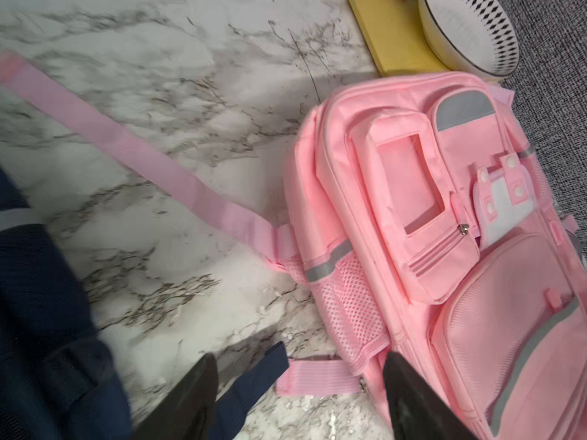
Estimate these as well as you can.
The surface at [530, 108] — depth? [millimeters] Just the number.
477
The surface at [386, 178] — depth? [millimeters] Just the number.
203
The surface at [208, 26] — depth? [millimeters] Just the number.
247
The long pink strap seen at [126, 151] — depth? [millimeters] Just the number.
198
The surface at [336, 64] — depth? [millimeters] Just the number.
299
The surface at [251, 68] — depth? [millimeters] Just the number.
254
